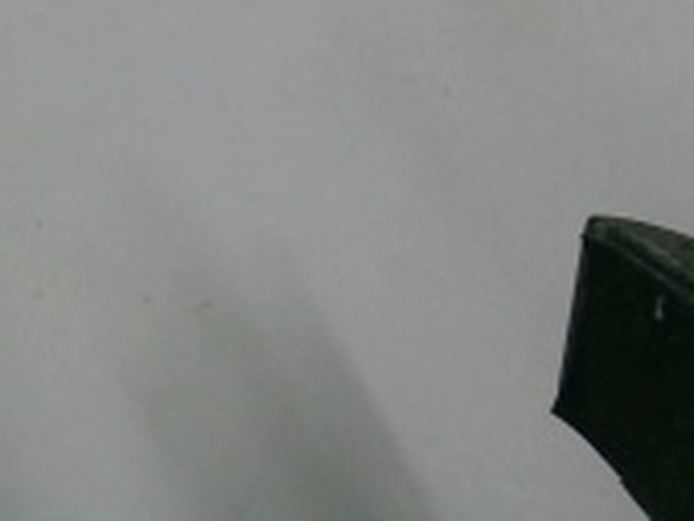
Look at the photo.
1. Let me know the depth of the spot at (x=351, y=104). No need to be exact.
about 7 inches
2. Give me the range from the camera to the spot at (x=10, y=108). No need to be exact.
about 6 inches
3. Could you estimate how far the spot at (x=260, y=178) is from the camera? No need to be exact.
about 6 inches
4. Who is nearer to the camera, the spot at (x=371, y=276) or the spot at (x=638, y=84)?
the spot at (x=371, y=276)
